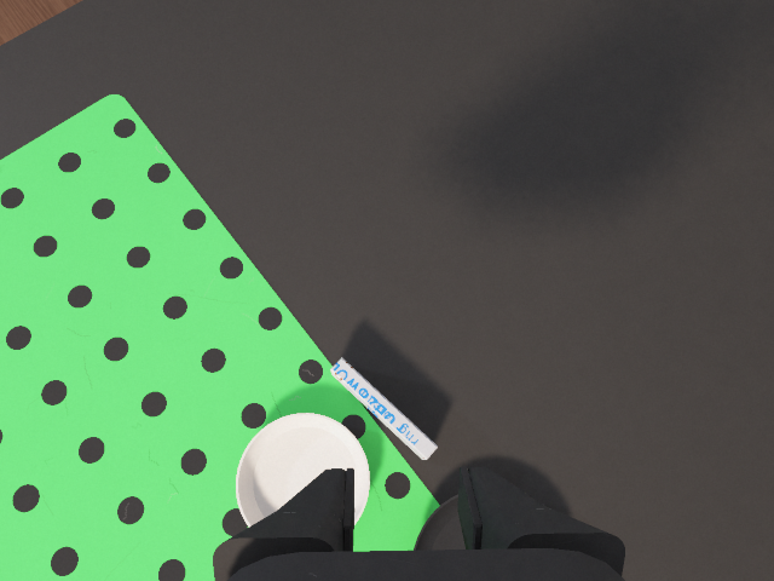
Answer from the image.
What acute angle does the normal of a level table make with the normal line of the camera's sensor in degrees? 16
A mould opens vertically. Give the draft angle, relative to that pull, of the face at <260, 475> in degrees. 89
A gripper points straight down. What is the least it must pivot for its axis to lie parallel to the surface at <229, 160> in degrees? 90
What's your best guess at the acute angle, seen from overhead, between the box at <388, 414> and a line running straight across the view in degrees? 42
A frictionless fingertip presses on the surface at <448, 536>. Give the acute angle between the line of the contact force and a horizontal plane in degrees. 90
